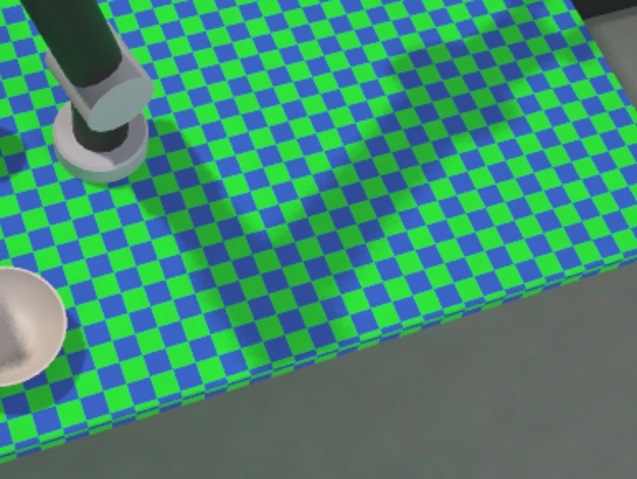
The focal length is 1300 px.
Prompt: Give the depth of the bowl at (0, 326) relative to the camera.
Response: Roughly 4.8 ft from the viewpoint.

Prompt: Distance of the spot at pixel (84, 314) from the lens?
Response: The depth is 4.9 ft.

Prompt: How far does the spot at pixel (32, 319) lie from the point of view of this shot?
Response: Maybe 4.9 ft.

Prompt: Give me the range from the camera to the spot at pixel (93, 142).
Response: Close to 5.1 ft.

Prompt: Estimate how far from the lens the spot at pixel (75, 151) is.
Response: The camera is 5.1 ft from the spot at pixel (75, 151).

Prompt: Who's farther from the camera here, the spot at pixel (281, 225) or the spot at pixel (43, 460)?
Response: The spot at pixel (43, 460) is farther.

Prompt: For this image, determine the depth of the spot at pixel (319, 349).
Response: About 5.0 ft.

